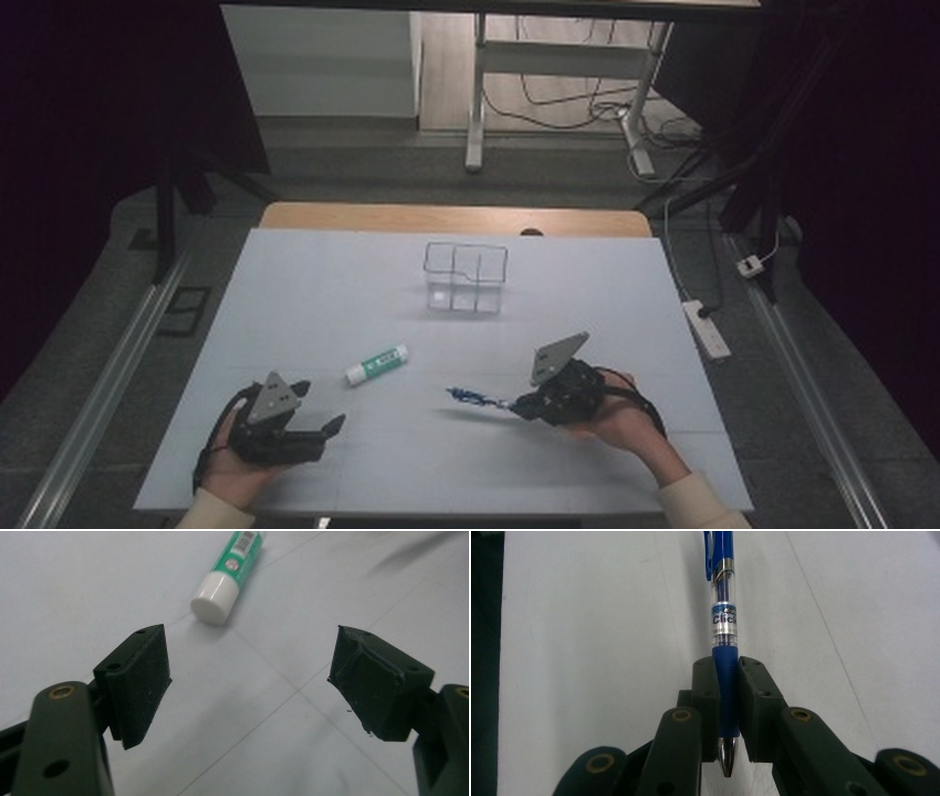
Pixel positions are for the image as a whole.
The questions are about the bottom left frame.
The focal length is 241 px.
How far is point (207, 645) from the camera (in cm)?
16.1
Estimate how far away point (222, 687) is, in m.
0.146
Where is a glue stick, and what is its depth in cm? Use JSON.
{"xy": [230, 577], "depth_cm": 15.9}
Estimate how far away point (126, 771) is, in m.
0.123
